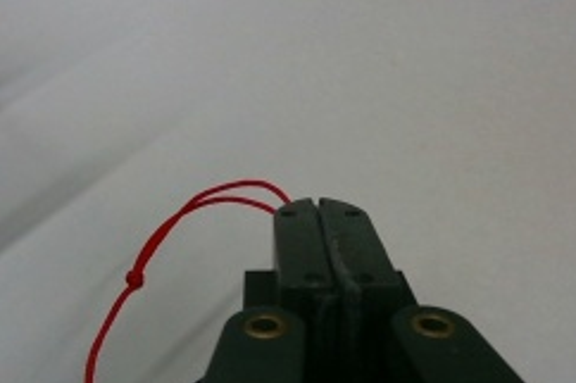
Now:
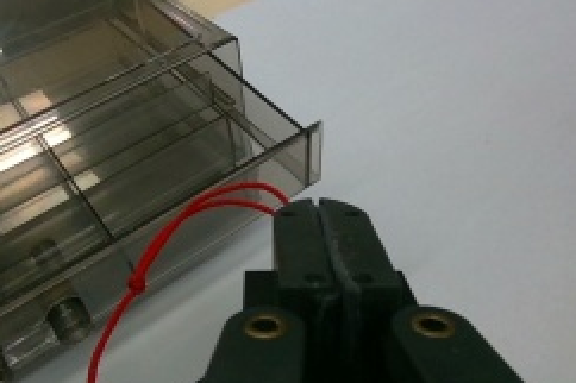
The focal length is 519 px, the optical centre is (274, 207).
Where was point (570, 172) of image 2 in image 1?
[362, 12]
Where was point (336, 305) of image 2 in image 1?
on the gripper
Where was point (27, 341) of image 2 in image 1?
out of view
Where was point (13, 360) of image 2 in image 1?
out of view
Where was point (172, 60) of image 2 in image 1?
out of view
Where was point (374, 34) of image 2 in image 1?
out of view
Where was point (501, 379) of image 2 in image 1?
on the gripper
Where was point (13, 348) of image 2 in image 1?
out of view
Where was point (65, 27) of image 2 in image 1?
out of view
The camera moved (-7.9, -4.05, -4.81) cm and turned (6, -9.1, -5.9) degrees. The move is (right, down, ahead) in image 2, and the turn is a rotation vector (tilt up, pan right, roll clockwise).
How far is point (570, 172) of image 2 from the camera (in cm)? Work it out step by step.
Match in image 1: (362, 12)
Lens distortion: small
With the camera's turn undone = (362, 12) rotated by (-6, 9.1, 5.9) degrees = (463, 79)
Shift in x = 463 - 570 = -107 px
Pixels from centre = 463 - 274 = 189 px
Depth = (focal length * move right - pixels from centre * move ahead) / shift = (519 * (-7.9) - 189 * (-4.81)) / (-107) = (-4100.1 - (-909.09)) / (-107) = -3191.01 / (-107) = 29.8 cm
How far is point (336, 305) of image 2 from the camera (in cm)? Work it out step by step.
Match in image 1: it moves with the camera, so can't triangulate
Depth by eye ~ 8.1 cm
